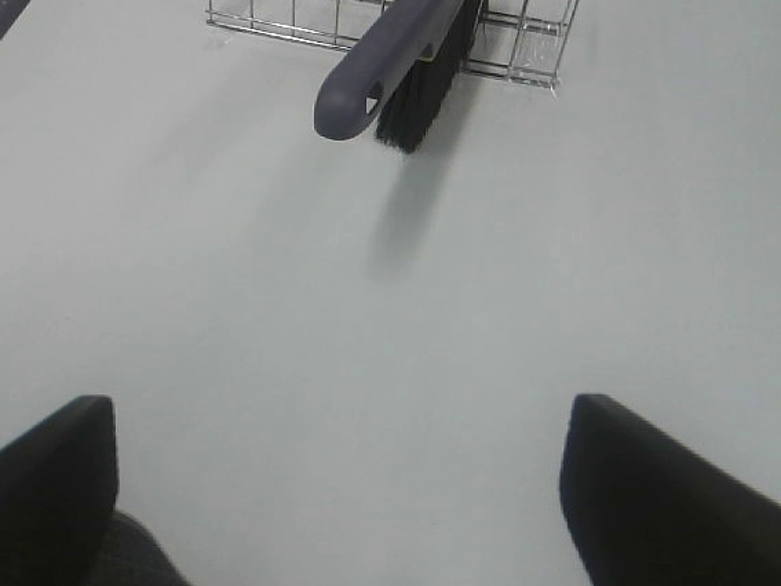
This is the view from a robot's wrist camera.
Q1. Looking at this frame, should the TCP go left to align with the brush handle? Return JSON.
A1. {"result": false}

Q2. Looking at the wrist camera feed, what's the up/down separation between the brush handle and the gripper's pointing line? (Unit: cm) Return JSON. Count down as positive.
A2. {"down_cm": -5.6}

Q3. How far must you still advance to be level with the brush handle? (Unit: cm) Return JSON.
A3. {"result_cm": 29.7}

